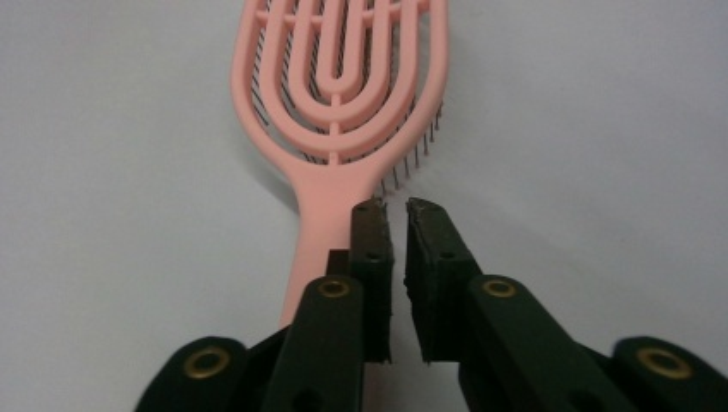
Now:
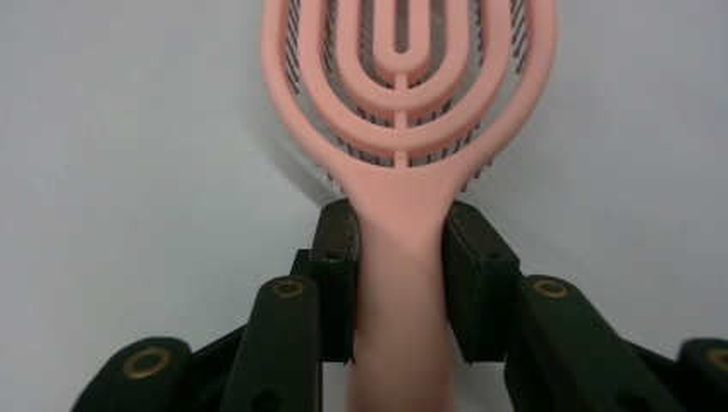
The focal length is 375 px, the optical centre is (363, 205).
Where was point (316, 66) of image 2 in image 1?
[273, 94]
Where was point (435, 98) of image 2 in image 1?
[360, 111]
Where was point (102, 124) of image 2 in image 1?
[117, 153]
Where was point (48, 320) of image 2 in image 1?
[75, 305]
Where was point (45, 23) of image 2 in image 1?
[76, 81]
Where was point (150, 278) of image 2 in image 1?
[152, 269]
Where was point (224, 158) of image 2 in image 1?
[210, 172]
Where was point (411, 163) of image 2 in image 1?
[345, 161]
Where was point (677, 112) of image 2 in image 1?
[582, 108]
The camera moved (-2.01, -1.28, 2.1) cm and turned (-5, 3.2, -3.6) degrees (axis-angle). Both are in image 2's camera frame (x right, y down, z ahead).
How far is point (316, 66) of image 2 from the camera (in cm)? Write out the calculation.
Same point in image 1: (273, 94)
Lens distortion: small
Corrected for the turn = (273, 94) rotated by (5, -3.2, 3.6) degrees = (256, 49)
Parallax in x = 256 - 316 = -60 px
Pixels from centre = 256 - 363 = -107 px
Depth = (focal length · move right - pixels from centre · move ahead) / parallax = (375 · (-2.01) - (-107) · 2.1) / (-60) = (-753.75 - (-224.7)) / (-60) = -529.05 / (-60) = 8.8 cm
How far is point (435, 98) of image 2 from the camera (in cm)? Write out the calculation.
Same point in image 1: (360, 111)
Lens distortion: small
Corrected for the turn = (360, 111) rotated by (5, -3.2, 3.6) degrees = (346, 75)
Parallax in x = 346 - 435 = -89 px
Pixels from centre = 346 - 363 = -17 px
Depth = (focal length · move right - pixels from centre · move ahead) / parallax = (375 · (-2.01) - (-17) · 2.1) / (-89) = (-753.75 - (-35.7)) / (-89) = -718.05 / (-89) = 8.1 cm
